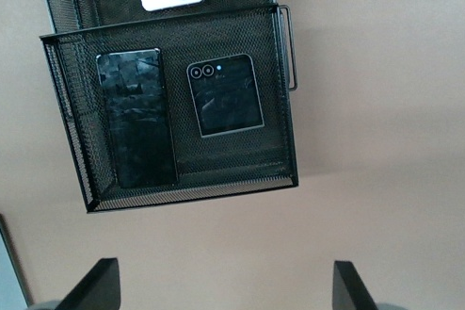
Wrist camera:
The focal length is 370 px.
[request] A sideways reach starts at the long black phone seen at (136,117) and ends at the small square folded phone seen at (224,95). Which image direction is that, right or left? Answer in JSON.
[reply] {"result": "right"}
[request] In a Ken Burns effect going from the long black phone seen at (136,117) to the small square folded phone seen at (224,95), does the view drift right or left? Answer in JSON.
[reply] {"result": "right"}
